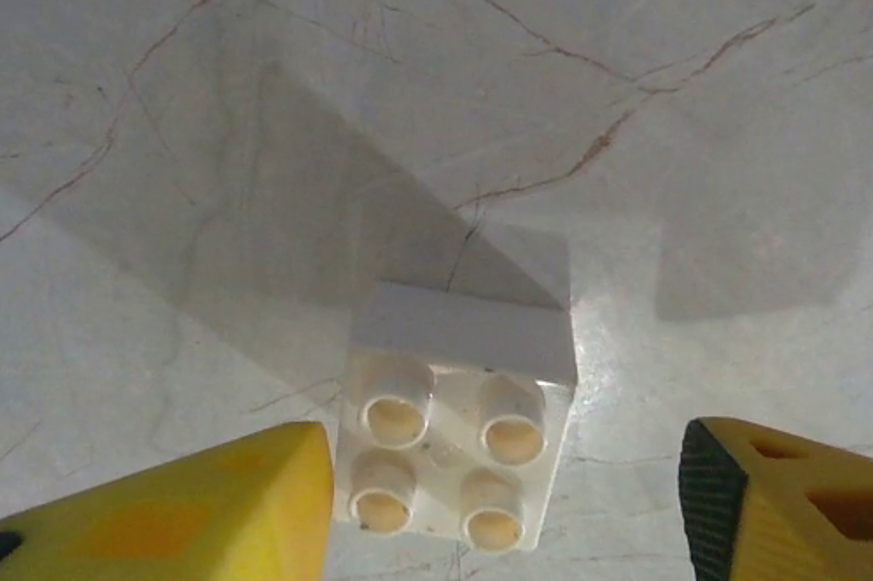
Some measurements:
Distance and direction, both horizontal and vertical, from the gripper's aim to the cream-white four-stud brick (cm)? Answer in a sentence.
Getting the TCP in line with the cream-white four-stud brick takes 0.7 centimeters left and 0.3 centimeters up.
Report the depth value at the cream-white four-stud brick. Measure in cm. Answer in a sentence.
The photo places the cream-white four-stud brick at a depth of 9.4 centimeters.
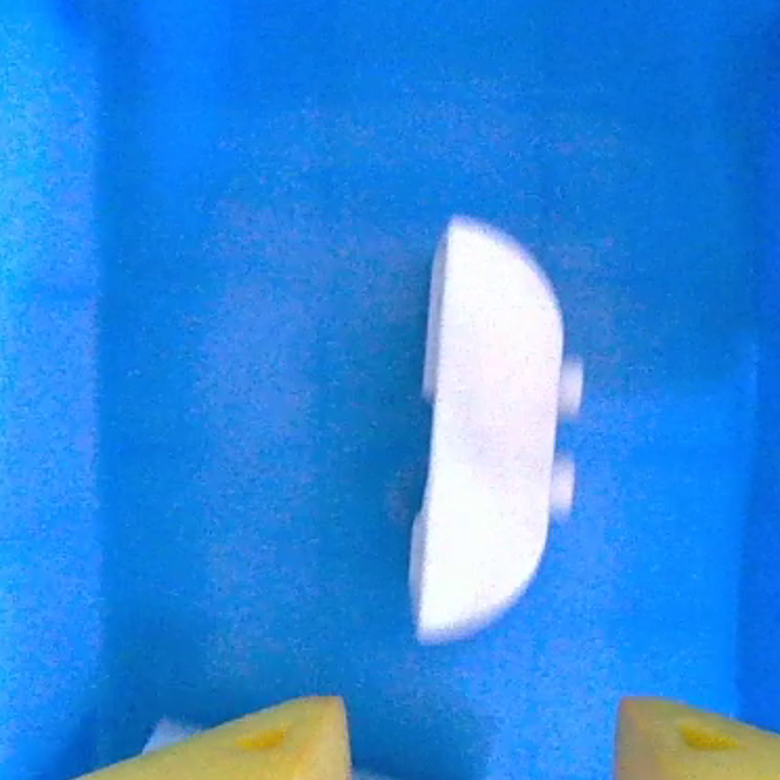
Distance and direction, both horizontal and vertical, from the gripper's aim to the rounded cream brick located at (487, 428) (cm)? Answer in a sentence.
Getting the TCP in line with the rounded cream brick located at (487, 428) takes 0.1 centimeters right and 1.7 centimeters up.
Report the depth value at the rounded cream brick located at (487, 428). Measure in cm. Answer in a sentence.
The photo places the rounded cream brick located at (487, 428) at a depth of 12.6 centimeters.
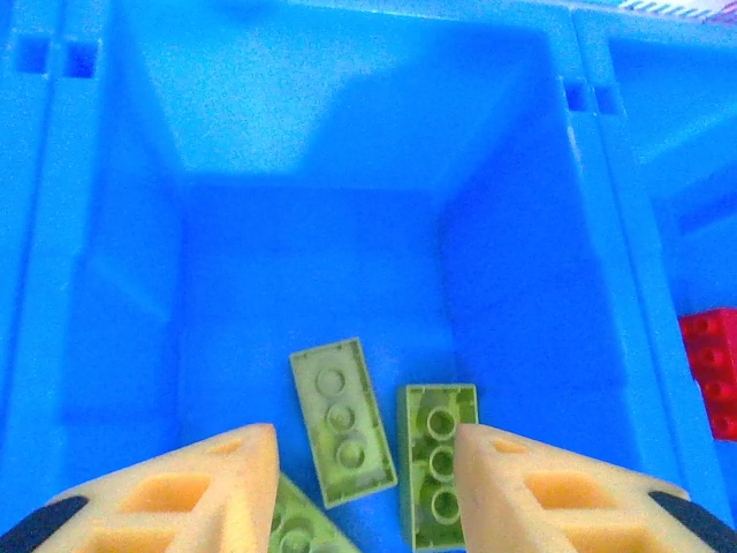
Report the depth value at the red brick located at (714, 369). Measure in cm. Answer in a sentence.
The photo places the red brick located at (714, 369) at a depth of 22.5 centimeters.
